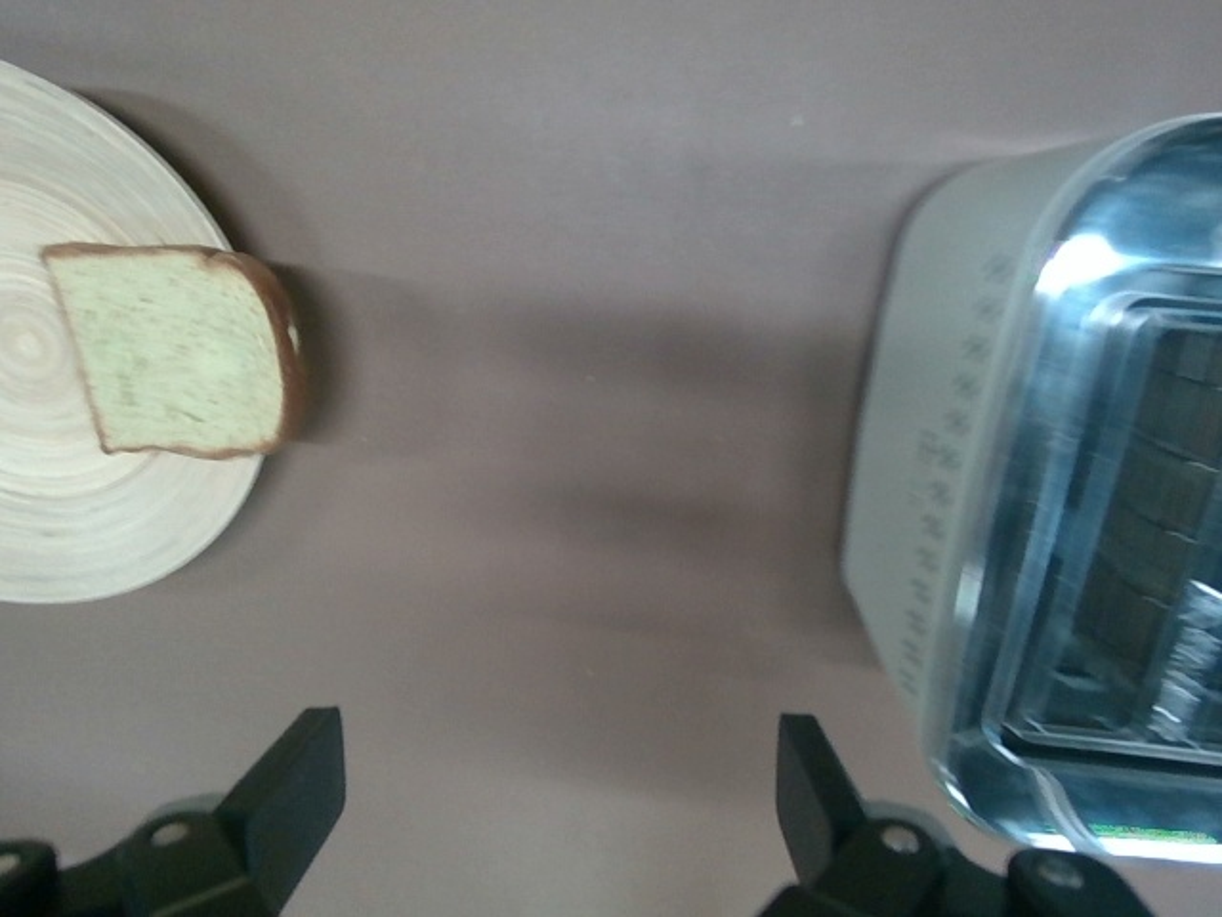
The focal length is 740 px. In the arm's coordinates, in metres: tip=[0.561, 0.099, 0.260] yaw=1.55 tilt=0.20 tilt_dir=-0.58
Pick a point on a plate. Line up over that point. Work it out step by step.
Plate: at (77, 497)
Going straight down, the gripper lands at: (642, 434)
Offset right in the image ≈ -0.343 m
Offset up in the image ≈ -0.040 m
Image right, in the arm's axes = (cos(yaw), sin(yaw)) = (cos(1.55), sin(1.55)) = (0.021, 1.000)
Image up, in the arm's axes = (-sin(yaw), cos(yaw)) = (-1.000, 0.021)
Move = offset right × image right + offset up × image up = -0.343 × (0.021, 1.000) + (-0.040) × (-1.000, 0.021) = (0.033, -0.344) m
Target = tip + move = (0.561, 0.099) + (0.033, -0.344) = (0.594, -0.245) m
Length of the move = √(0.033² + (-0.344)²) = 0.346 m
Lined up already (within 0.02 m)? 0.346 ≥ 0.02, so no
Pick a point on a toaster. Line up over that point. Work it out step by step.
Toaster: at (1070, 574)
Going straight down, the gripper lands at: (642, 434)
Offset right in the image ≈ 0.150 m
Offset up in the image ≈ 0.001 m
Image right, in the arm's axes = (cos(yaw), sin(yaw)) = (cos(1.55), sin(1.55)) = (0.021, 1.000)
Image up, in the arm's axes = (-sin(yaw), cos(yaw)) = (-1.000, 0.021)
Move = offset right × image right + offset up × image up = 0.150 × (0.021, 1.000) + 0.001 × (-1.000, 0.021) = (0.002, 0.150) m
Target = tip + move = (0.561, 0.099) + (0.002, 0.150) = (0.563, 0.249) m
Length of the move = √(0.002² + 0.150²) = 0.150 m
Lined up already (within 0.02 m)? 0.150 ≥ 0.02, so no
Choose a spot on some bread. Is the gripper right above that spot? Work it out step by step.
Bread: at (172, 354)
Going straight down, the gripper lands at: (642, 434)
Offset right in the image ≈ -0.256 m
Offset up in the image ≈ 0.049 m
Image right, in the arm's axes = (cos(yaw), sin(yaw)) = (cos(1.55), sin(1.55)) = (0.021, 1.000)
Image up, in the arm's axes = (-sin(yaw), cos(yaw)) = (-1.000, 0.021)
Move = offset right × image right + offset up × image up = -0.256 × (0.021, 1.000) + 0.049 × (-1.000, 0.021) = (-0.054, -0.255) m
Target = tip + move = (0.561, 0.099) + (-0.054, -0.255) = (0.507, -0.156) m
Length of the move = √((-0.054)² + (-0.255)²) = 0.261 m
Lined up (within 0.02 m)? 0.261 ≥ 0.02, so no
